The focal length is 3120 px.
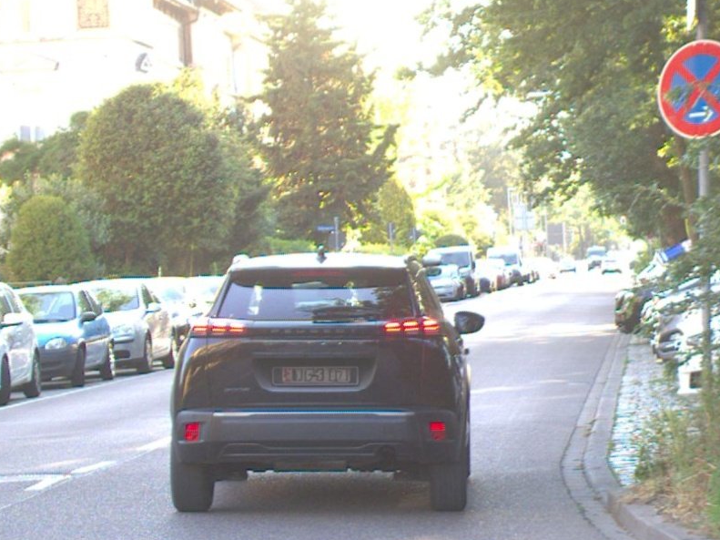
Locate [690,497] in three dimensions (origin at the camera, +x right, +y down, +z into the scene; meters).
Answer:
(1.87, 1.28, 17.65)

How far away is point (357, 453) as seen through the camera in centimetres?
1759

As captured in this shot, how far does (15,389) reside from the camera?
3694 cm

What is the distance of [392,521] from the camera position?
18.4 metres

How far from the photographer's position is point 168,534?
17.6 meters

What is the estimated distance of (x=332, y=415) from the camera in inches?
693

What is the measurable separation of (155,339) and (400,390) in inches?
1176

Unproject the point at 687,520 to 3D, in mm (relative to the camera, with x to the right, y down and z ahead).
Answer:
(1780, 1353, 16898)

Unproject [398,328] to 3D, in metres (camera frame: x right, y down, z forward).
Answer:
(0.22, 0.33, 17.72)

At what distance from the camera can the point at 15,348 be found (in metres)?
36.8

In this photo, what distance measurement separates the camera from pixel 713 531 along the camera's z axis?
52.6 feet

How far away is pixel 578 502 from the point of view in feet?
65.5

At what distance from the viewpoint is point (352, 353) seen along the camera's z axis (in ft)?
57.5
